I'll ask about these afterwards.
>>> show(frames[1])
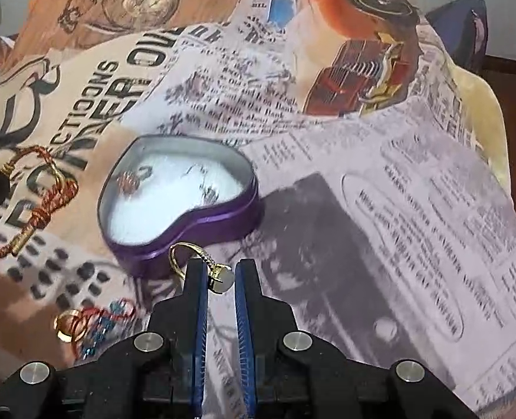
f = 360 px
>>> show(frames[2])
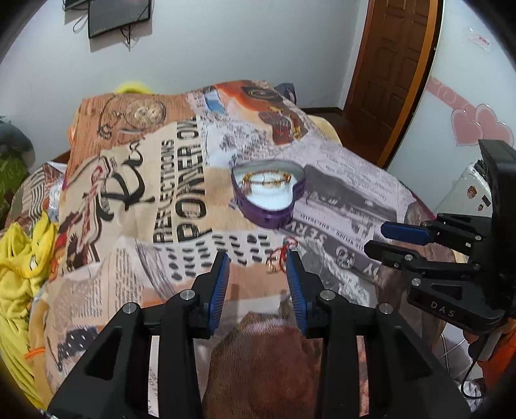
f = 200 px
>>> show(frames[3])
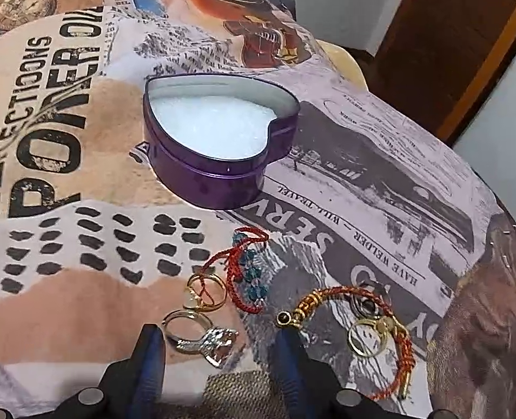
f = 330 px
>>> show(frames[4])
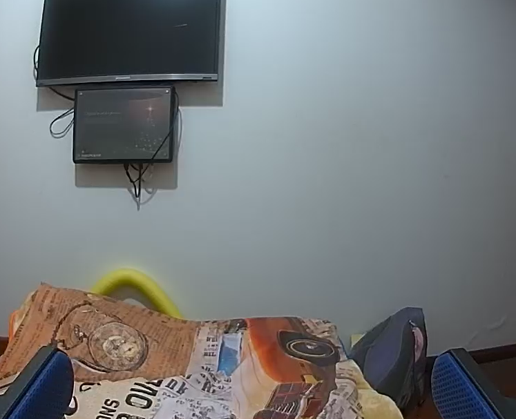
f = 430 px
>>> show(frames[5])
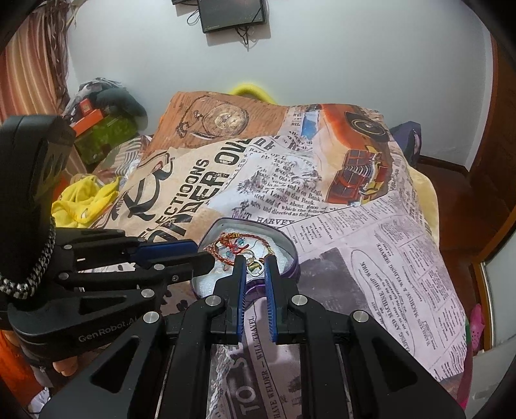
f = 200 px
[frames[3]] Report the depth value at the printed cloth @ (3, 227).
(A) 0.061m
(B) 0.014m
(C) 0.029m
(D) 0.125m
(D)
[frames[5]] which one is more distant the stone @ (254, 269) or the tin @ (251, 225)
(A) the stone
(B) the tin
(B)
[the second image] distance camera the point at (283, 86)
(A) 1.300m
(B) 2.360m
(A)
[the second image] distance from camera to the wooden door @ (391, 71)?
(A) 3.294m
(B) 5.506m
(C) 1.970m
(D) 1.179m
(D)
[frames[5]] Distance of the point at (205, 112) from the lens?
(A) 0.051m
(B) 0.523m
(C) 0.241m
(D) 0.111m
(B)
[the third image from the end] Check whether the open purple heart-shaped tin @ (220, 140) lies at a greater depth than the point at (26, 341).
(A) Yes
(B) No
(A)
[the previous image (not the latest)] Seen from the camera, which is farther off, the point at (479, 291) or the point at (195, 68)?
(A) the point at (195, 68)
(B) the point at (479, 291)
(B)
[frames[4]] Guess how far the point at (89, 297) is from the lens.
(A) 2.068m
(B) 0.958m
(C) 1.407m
(B)
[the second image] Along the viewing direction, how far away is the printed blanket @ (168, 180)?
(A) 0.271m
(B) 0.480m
(A)
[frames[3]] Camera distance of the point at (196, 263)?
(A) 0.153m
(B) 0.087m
(A)
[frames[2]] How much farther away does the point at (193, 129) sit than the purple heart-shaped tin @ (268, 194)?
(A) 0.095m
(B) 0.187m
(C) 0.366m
(A)
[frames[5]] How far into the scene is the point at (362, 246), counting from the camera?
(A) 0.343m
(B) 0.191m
(B)
